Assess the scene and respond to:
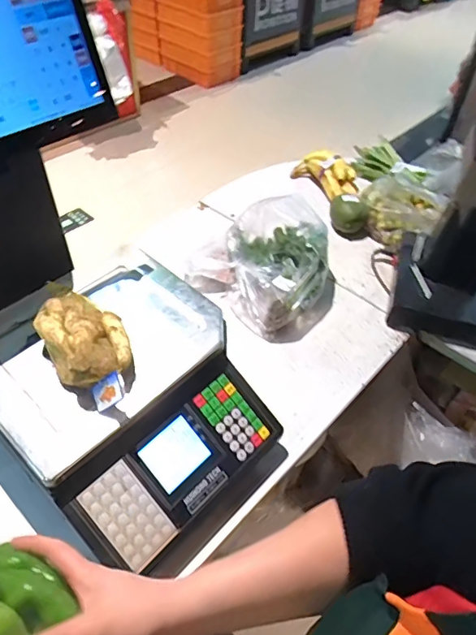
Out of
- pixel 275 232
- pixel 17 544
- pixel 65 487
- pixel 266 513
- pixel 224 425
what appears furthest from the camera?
pixel 266 513

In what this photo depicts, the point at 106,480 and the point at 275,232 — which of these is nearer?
the point at 106,480

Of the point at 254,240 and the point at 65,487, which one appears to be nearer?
the point at 65,487

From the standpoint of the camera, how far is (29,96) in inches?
22.76

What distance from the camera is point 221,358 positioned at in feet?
2.358

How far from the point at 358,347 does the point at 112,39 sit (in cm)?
233.6

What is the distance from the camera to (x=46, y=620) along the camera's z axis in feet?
1.132

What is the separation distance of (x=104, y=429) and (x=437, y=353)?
0.684 metres

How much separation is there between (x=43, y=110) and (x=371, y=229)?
785 mm

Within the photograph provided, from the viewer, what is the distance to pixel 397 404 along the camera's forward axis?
3.321 feet

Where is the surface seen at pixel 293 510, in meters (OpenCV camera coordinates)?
(0.159, 0.552, 1.320)

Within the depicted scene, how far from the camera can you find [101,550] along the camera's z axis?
57.9 cm

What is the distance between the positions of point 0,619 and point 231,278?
0.758 meters

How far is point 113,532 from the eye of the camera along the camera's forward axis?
590mm

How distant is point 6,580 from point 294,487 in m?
1.072

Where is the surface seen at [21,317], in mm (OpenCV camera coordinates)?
(-325, -1, 692)

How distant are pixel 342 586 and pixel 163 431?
0.346 meters

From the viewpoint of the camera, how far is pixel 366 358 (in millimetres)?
884

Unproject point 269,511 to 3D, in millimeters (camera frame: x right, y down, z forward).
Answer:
(90, 557, 1320)

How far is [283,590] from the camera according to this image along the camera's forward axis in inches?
14.49

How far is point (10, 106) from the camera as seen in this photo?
566mm

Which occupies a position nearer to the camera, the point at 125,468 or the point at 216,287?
the point at 125,468

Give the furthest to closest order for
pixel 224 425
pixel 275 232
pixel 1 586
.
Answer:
1. pixel 275 232
2. pixel 224 425
3. pixel 1 586
